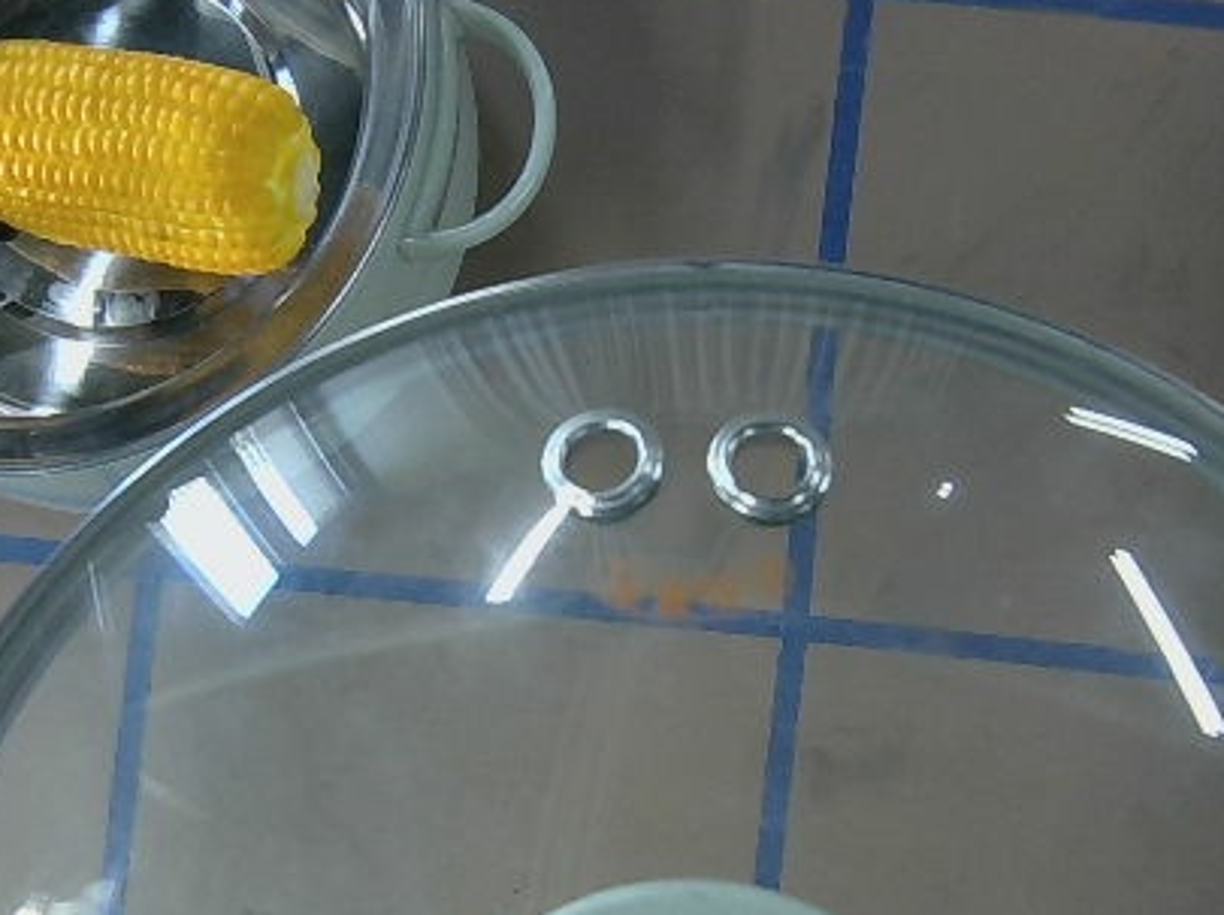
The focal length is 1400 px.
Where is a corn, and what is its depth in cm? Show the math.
Location: (149, 155)
Endpoints: (33, 231), (71, 47)
Apparent size = sqrt((71 - 33)^2 + (231 - 47)^2) = 188 px
Actual size ≈ 5.3 cm
Depth = focal length * actual size / apparent size = 1400 * 5.3 / 188 = 39.5 cm
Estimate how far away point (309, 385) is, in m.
0.23
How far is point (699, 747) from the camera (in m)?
0.49
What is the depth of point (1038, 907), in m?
0.49
